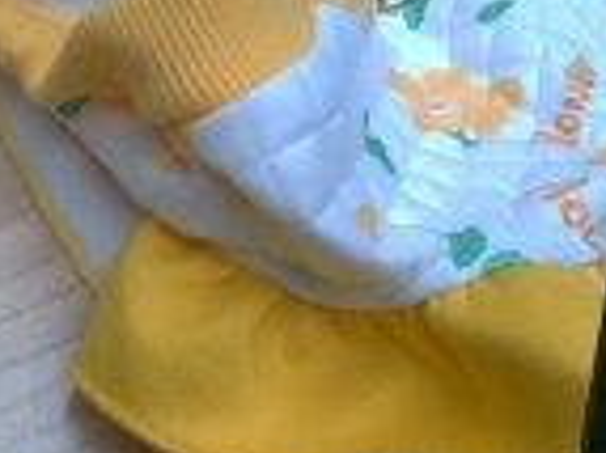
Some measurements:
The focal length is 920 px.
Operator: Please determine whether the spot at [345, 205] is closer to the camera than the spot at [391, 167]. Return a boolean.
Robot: True
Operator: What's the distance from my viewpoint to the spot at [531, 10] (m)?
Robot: 0.210
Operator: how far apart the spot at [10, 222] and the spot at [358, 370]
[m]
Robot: 0.074
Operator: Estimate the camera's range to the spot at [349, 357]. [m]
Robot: 0.153
